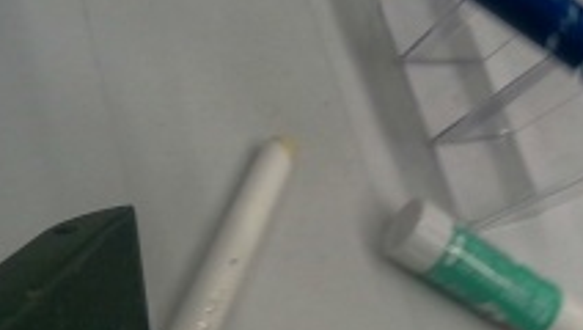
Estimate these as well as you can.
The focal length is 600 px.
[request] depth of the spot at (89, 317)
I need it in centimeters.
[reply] 8 cm.
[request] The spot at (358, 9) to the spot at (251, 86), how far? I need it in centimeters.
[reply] 8 cm.
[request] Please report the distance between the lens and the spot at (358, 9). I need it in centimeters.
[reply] 28 cm.
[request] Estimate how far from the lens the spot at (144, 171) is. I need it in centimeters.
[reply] 20 cm.
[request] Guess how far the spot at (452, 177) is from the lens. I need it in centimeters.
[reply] 26 cm.
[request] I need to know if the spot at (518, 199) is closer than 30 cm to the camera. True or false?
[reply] True.
